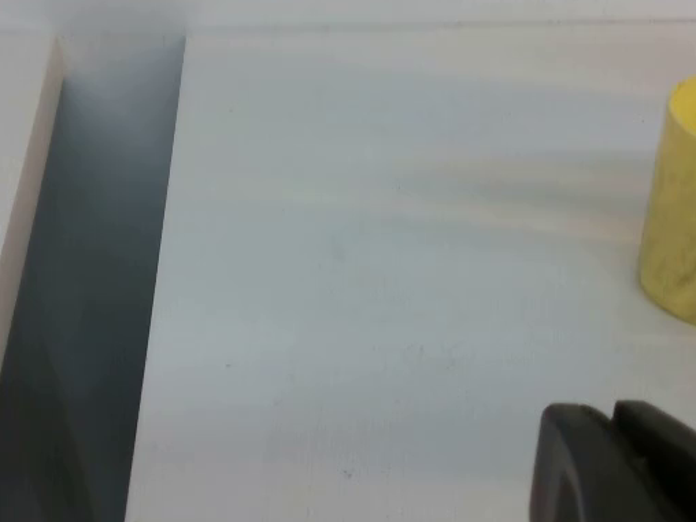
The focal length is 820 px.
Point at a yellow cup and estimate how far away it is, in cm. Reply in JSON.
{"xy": [687, 208], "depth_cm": 31.3}
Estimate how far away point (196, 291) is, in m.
0.363
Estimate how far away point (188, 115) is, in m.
0.476
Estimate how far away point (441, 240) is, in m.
0.390
